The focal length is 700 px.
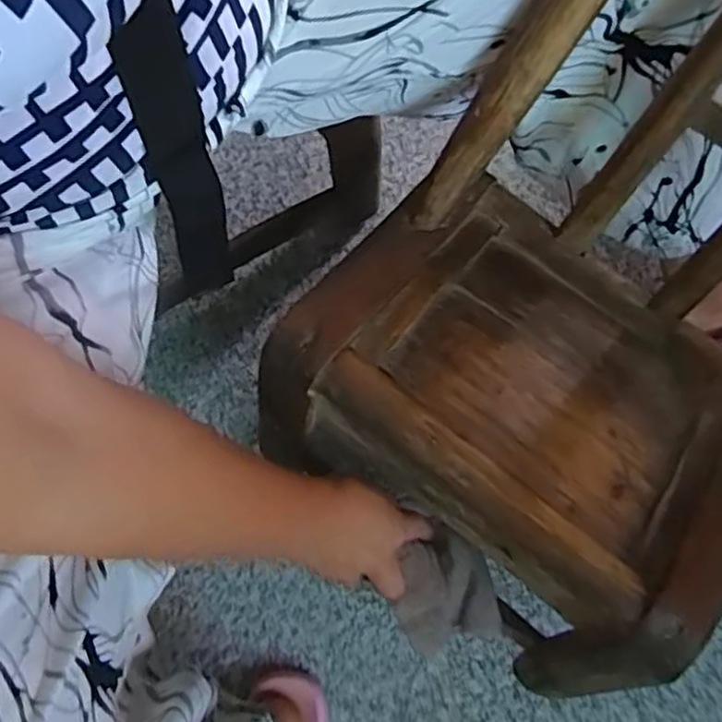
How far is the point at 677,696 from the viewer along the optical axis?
656 millimetres

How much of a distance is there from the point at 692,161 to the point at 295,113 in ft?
1.023

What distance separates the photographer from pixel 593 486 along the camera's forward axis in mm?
450

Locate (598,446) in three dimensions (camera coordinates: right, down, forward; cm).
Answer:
(15.9, 5.7, 46.7)

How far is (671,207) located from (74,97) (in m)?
0.480

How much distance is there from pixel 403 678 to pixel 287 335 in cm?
39.7

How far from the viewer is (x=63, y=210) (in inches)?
12.81

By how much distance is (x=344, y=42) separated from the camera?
1.361 ft

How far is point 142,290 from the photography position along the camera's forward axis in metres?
0.414

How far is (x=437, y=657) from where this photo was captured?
66.5 centimetres

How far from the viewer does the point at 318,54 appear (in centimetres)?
41.6

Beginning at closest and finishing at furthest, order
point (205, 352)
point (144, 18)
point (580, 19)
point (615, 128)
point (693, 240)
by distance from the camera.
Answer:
point (144, 18)
point (580, 19)
point (615, 128)
point (693, 240)
point (205, 352)

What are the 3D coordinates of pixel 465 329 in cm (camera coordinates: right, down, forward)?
(7.4, -2.2, 49.3)

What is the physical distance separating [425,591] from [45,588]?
28.9cm

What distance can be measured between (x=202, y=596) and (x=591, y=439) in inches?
16.19

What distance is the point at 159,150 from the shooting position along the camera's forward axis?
1.088 feet

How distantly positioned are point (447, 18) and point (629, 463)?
30.4 cm

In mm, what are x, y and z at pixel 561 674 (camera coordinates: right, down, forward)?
(142, 222, 497)

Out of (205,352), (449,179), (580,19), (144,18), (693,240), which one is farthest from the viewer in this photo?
(205,352)

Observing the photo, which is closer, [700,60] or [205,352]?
[700,60]

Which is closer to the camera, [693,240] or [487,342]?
[487,342]

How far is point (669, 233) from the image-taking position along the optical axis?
608mm
